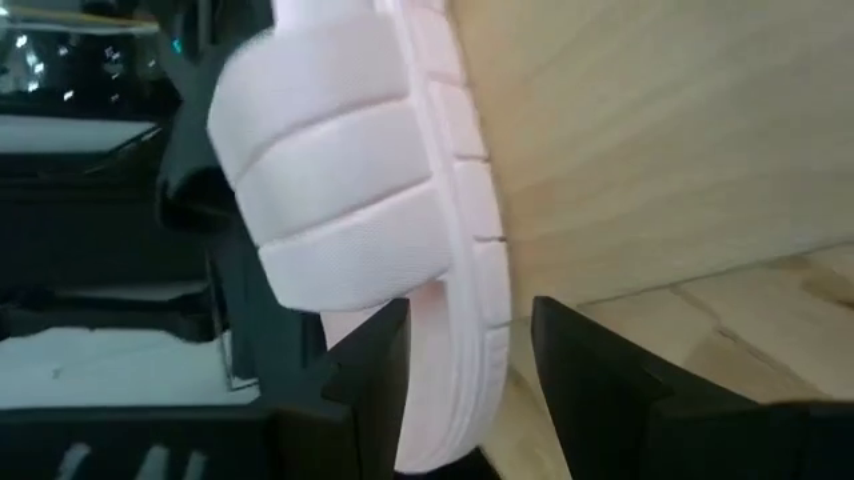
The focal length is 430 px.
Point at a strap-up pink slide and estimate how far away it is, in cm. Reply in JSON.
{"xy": [344, 132], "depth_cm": 11.4}
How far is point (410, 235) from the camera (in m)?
0.118
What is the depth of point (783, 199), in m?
0.079
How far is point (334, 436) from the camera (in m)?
0.050
